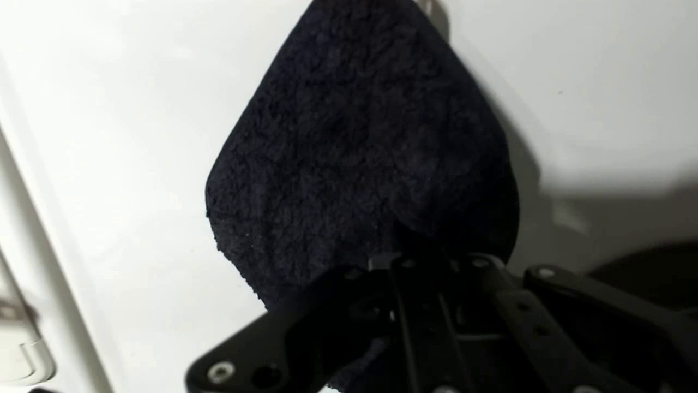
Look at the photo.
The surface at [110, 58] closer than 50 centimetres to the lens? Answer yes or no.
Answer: yes
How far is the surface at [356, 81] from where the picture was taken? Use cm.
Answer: The camera is 18.1 centimetres from the surface at [356, 81].
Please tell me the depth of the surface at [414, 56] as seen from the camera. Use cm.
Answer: The surface at [414, 56] sits about 17.7 centimetres away.
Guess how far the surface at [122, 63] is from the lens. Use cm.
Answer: Close to 25.5 centimetres.
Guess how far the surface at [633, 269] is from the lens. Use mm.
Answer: The surface at [633, 269] sits about 286 millimetres away.
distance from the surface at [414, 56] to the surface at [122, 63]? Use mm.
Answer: Just about 192 millimetres.
